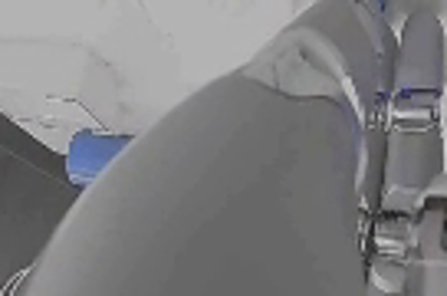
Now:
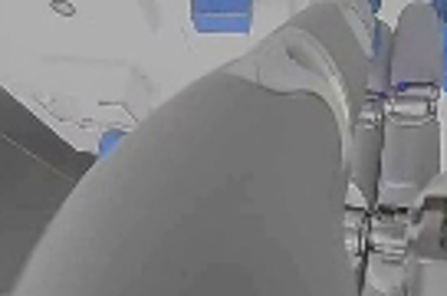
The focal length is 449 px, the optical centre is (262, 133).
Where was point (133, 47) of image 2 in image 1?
[83, 23]
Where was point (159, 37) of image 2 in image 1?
[114, 7]
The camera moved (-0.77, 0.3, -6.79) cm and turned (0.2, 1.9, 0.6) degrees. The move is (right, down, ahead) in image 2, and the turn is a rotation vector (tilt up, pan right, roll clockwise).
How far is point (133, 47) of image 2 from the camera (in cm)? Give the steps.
In image 1: (83, 23)
Lens distortion: too large to triangulate
Depth: about 23.6 cm
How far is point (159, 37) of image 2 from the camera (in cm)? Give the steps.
In image 1: (114, 7)
Lens distortion: too large to triangulate
Depth: about 22.6 cm
